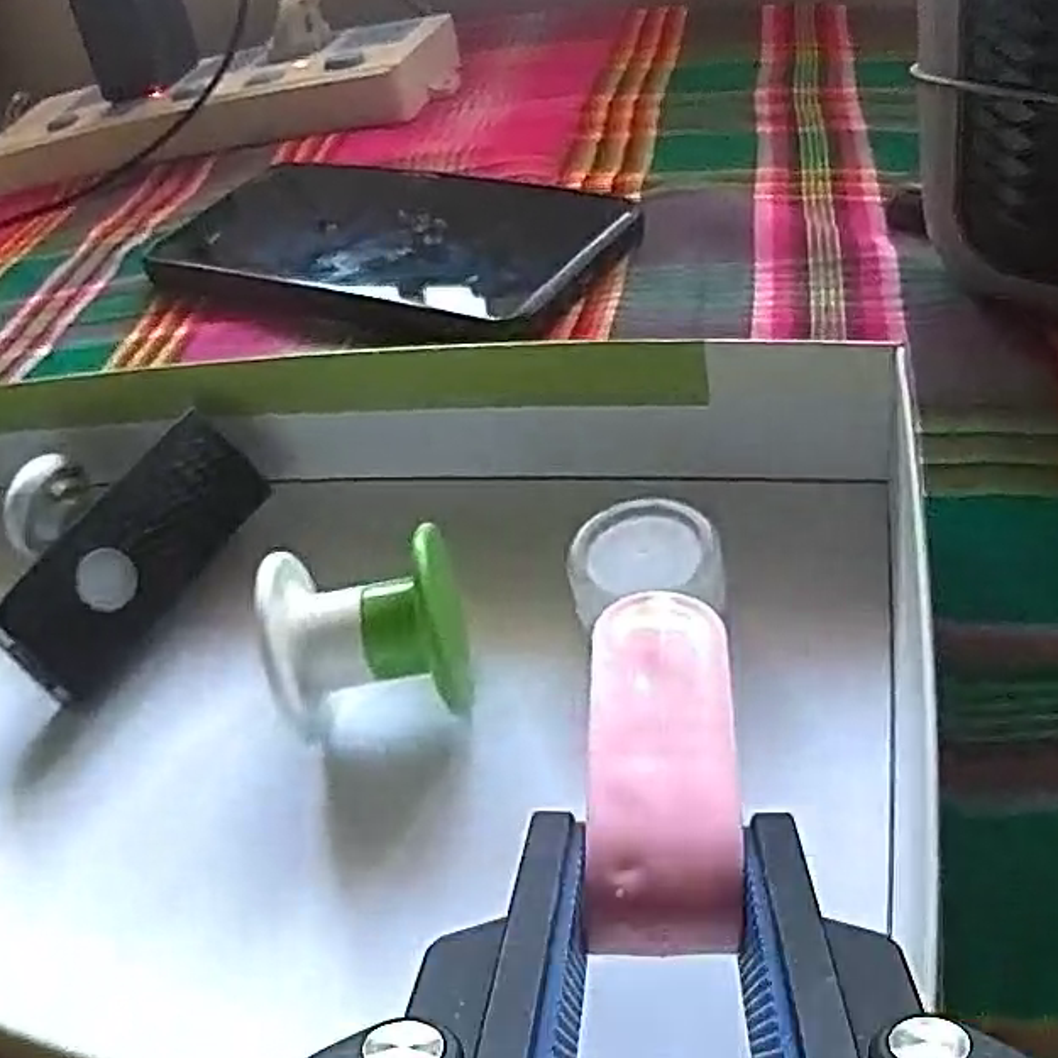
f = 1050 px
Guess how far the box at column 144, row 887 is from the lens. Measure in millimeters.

164

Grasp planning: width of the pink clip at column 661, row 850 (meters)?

0.017

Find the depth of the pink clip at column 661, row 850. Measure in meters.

0.110

